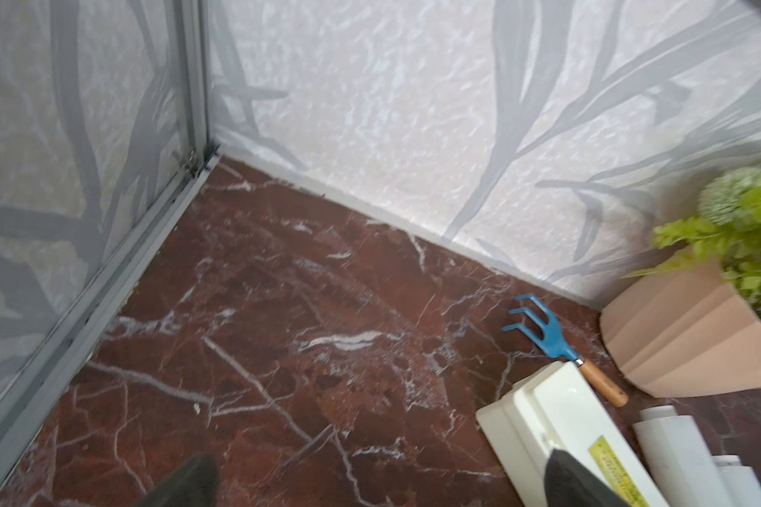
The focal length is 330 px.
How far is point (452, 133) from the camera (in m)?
0.421
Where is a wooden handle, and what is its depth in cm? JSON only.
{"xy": [598, 378], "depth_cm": 46.5}
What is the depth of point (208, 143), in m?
0.459
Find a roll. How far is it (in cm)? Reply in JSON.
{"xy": [676, 454], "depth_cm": 40.8}
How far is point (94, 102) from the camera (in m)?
0.290
